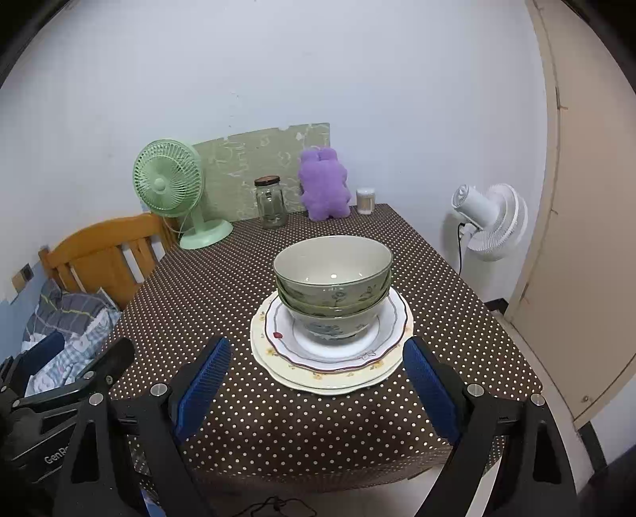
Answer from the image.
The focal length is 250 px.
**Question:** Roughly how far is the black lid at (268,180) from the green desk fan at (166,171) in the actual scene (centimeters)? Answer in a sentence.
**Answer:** The black lid at (268,180) and the green desk fan at (166,171) sit about 26.5 cm from each other.

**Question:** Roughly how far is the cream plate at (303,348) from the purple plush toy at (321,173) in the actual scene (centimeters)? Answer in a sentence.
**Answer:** The cream plate at (303,348) and the purple plush toy at (321,173) sit about 51.2 cm from each other.

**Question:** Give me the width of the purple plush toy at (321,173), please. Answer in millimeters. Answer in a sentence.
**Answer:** The estimated width of the purple plush toy at (321,173) is 124 mm.

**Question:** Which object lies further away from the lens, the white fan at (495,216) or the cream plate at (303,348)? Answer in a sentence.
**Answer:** Seen from the camera, of the white fan at (495,216) and the cream plate at (303,348) the further one is the white fan.

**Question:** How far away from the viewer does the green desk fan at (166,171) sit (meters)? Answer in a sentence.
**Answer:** Relative to the camera, the green desk fan at (166,171) sits at a depth of 0.463 m.

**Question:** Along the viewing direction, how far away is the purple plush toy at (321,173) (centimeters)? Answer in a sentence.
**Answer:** Relative to the camera, the purple plush toy at (321,173) sits at a depth of 64.1 cm.

